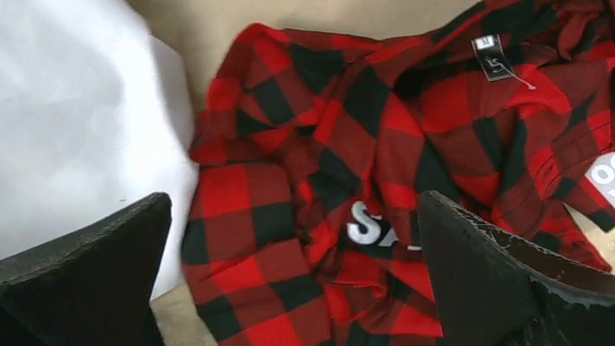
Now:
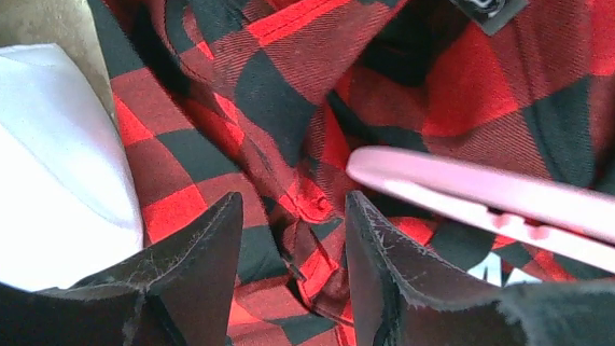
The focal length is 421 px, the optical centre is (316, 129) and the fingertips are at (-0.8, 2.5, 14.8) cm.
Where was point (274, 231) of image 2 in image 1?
[291, 208]
